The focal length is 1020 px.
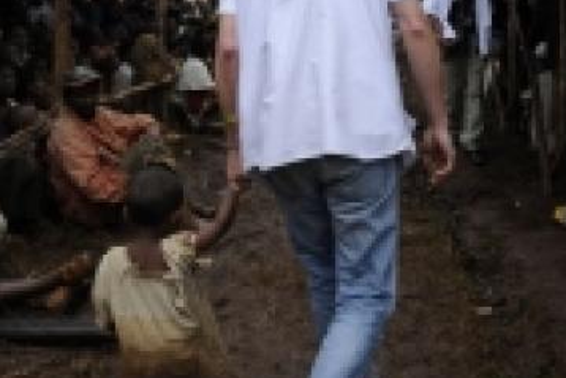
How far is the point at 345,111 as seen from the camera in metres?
2.77

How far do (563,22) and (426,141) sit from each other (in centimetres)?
414

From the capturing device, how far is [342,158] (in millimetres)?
2787

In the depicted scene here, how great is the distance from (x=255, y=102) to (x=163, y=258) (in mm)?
559

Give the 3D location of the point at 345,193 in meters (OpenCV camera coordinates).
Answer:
(0.17, 0.01, 2.83)

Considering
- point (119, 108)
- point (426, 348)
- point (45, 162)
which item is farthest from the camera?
point (119, 108)

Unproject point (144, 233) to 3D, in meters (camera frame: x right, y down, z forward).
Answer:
(-0.41, 0.13, 3.10)

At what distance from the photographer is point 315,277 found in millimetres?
3127

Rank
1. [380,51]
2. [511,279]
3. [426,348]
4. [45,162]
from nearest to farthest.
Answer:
[380,51] → [426,348] → [511,279] → [45,162]

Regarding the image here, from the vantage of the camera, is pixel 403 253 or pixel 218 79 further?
pixel 403 253

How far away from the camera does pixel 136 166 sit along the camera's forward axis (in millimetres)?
6100

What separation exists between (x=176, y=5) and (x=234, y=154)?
12711mm

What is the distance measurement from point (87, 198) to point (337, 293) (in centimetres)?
329

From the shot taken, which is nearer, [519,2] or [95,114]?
[95,114]

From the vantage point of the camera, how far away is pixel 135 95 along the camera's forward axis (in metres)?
9.26

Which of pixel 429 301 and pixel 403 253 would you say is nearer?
pixel 429 301

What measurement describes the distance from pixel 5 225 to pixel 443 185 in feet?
12.1

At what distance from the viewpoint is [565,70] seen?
6.78 meters

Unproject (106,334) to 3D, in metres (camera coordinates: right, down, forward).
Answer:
(-0.72, 0.60, 4.33)

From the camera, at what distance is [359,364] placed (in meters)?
2.78

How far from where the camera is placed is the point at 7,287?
15.3 ft

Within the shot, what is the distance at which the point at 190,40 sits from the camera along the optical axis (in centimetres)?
1242

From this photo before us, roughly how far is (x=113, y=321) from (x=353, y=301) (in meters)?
0.73
